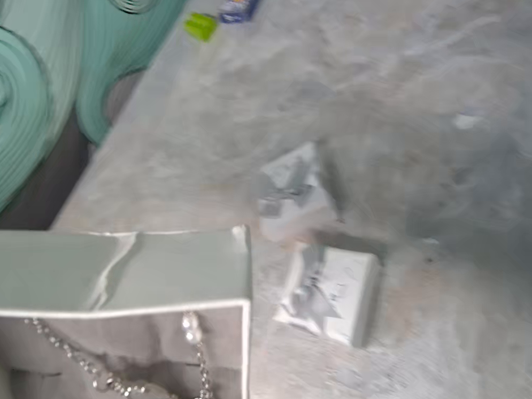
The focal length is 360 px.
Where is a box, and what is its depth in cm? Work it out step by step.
Position in the image: (331, 276)
Edges: (286, 281), (371, 302)
Apparent size = √((371 − 286)² + (302 − 281)²) = 88 px
True size ≈ 7.9 cm
Depth = focal length × true size / apparent size = 360 × 7.9 / 88 = 32.3 cm
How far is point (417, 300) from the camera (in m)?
0.304
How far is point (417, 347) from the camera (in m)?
0.293
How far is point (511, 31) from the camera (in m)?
0.343
